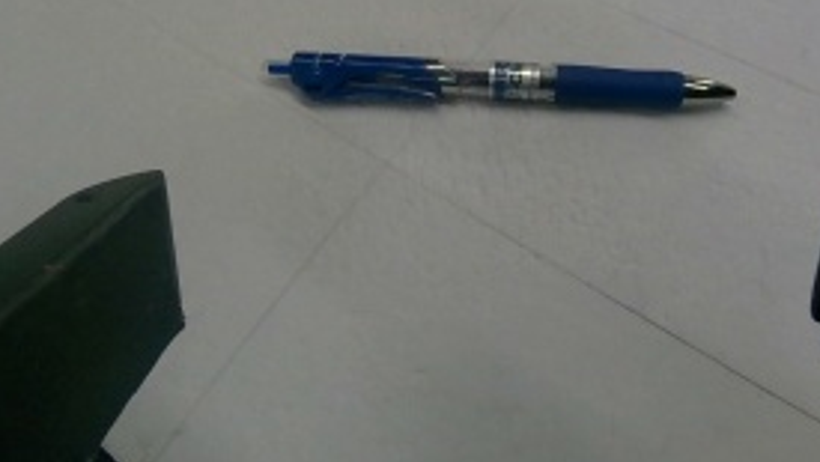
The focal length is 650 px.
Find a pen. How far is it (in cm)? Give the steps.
Location: (335, 76)
Endpoints: (269, 73), (731, 95)
Size in pixels = √((731 - 269)² + (95 - 73)²) = 463 px
Physical size ≈ 14.9 cm
Depth = focal length × physical size / size in pixels = 650 × 14.9 / 463 = 20.9 cm
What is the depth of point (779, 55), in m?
0.21
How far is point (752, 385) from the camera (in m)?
0.16
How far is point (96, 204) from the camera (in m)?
0.08
